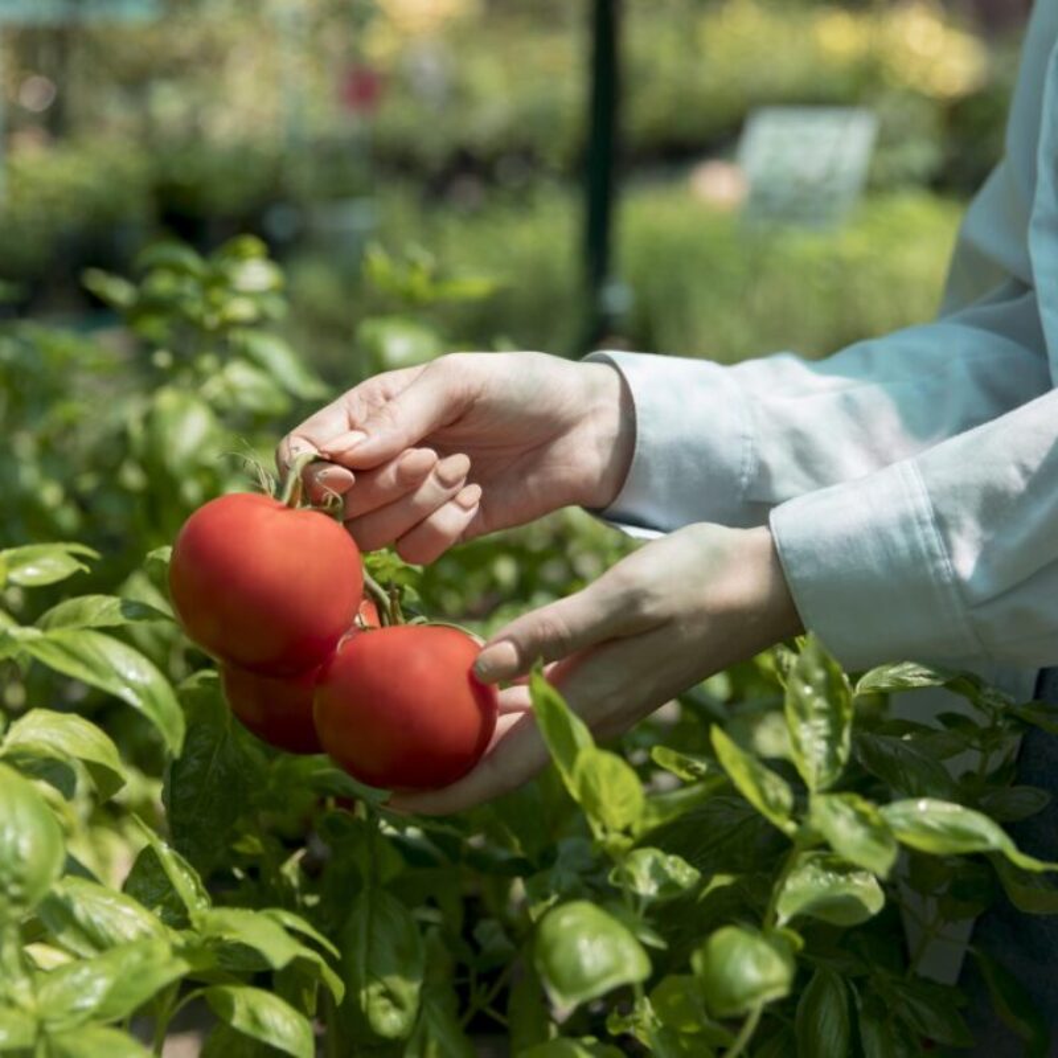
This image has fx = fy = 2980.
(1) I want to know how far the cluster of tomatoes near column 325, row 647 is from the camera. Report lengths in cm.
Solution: The cluster of tomatoes near column 325, row 647 lies at roughly 116.9 cm from the camera.
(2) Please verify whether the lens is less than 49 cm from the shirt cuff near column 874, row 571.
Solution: No.
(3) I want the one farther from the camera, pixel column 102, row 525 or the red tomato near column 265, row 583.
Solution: Of pixel column 102, row 525 and the red tomato near column 265, row 583, the one with the larger depth is pixel column 102, row 525.
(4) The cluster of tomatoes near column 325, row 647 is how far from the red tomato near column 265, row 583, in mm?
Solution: Taking depth into account, the red tomato near column 265, row 583 and the cluster of tomatoes near column 325, row 647 are 52 mm apart.
